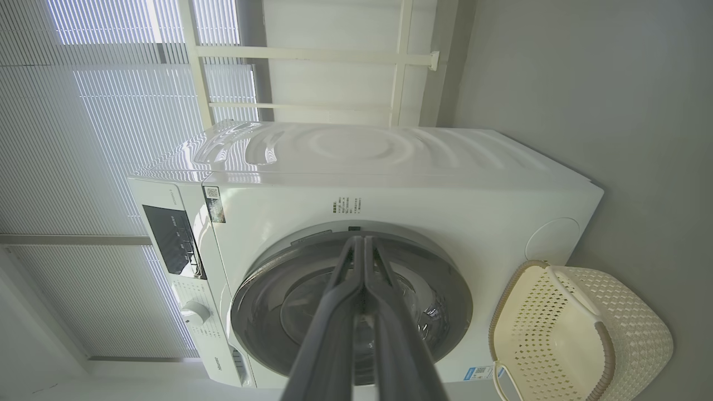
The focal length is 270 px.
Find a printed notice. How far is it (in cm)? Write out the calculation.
Pixel: (347, 205)
Edges: (332, 205), (361, 205)
Size in the image = 361 - 332 = 29 px
True size: about 4.6 cm
Distance from the camera = focal length * true size / size in the image = 270 * 4.6 / 29 = 42.8 cm
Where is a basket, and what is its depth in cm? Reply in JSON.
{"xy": [580, 338], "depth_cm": 51.2}
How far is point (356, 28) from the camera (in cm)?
102.5
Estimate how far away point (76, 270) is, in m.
1.47
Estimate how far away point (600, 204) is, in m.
0.47
